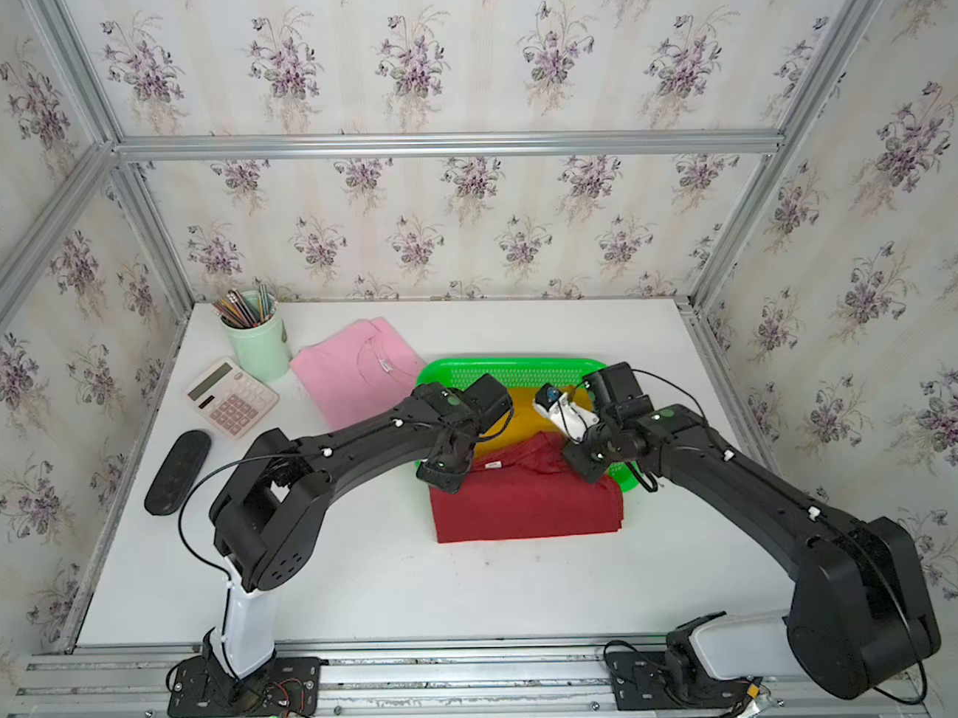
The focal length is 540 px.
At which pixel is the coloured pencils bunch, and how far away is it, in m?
(235, 311), 1.025 m
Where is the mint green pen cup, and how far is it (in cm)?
(262, 351), 104.6 cm
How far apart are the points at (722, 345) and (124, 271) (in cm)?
126.5
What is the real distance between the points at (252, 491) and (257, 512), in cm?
2.5
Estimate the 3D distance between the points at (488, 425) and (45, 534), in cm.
69.3
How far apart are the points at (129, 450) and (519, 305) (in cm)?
86.6
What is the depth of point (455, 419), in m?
0.63
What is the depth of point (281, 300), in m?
1.25
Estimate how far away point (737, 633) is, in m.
0.57
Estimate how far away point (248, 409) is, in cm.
103.1
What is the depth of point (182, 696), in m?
0.74
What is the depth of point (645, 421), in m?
0.63
